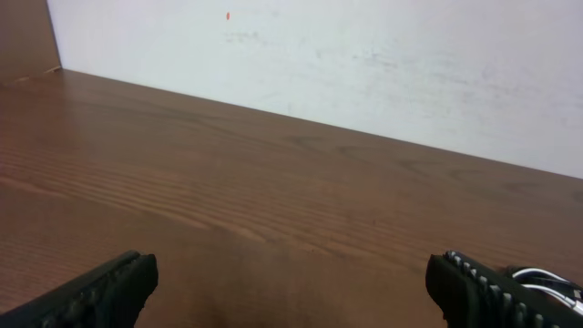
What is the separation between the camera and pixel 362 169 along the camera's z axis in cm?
48.8

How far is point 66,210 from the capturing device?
1.018ft

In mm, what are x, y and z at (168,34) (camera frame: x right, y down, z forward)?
(-245, -253, 572)

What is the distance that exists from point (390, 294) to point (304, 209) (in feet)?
0.458

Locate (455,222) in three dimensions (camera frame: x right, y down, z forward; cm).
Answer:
(22.5, 8.2, 41.0)

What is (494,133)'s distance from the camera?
59.0 cm

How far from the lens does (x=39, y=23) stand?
1.856 feet

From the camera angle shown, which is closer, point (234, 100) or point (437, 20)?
point (437, 20)

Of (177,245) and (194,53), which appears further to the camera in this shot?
(194,53)

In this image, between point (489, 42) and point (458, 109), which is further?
point (458, 109)

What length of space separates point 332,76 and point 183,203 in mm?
373

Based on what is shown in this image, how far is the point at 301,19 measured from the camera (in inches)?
20.82

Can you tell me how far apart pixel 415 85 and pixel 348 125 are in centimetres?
14.9

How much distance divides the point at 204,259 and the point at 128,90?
46.4 centimetres

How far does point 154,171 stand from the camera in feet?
1.278

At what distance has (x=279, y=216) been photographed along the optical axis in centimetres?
35.9

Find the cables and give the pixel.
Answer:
(549, 279)

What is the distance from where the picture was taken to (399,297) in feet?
0.954
